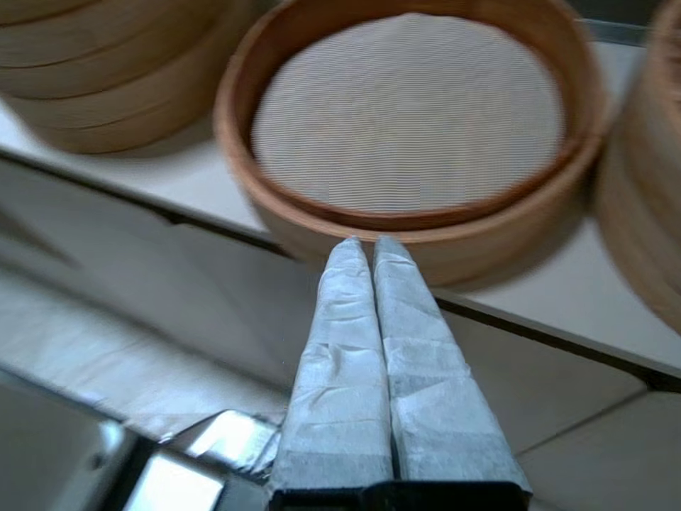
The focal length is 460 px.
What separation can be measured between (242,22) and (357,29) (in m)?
0.113

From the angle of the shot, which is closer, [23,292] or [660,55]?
[660,55]

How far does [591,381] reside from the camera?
0.344 metres

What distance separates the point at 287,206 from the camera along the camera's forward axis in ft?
0.984

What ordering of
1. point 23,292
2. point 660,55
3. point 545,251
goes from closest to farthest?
point 660,55 → point 545,251 → point 23,292

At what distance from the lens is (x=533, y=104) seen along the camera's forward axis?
35.7 centimetres

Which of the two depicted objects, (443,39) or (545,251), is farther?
(443,39)

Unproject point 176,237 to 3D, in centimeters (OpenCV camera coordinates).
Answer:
(-17.7, -1.9, 48.8)

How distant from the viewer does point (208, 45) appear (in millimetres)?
406

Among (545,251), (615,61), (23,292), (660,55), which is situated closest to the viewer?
(660,55)

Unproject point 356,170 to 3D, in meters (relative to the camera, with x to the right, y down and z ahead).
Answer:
(0.012, -0.065, 0.351)

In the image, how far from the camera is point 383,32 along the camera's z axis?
1.363ft

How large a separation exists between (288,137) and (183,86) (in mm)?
120

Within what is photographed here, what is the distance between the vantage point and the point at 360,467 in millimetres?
61

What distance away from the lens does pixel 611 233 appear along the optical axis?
30.0 cm

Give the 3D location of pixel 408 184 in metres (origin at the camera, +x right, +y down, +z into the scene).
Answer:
(0.050, -0.053, 0.340)

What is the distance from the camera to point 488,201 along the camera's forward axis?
0.878 feet

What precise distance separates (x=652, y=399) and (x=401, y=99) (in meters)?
0.292

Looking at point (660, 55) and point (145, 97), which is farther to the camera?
point (145, 97)

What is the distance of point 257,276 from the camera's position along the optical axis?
0.500 meters

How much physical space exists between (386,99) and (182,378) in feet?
4.644

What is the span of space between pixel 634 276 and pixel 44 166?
520 mm

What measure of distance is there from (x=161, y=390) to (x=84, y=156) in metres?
1.291
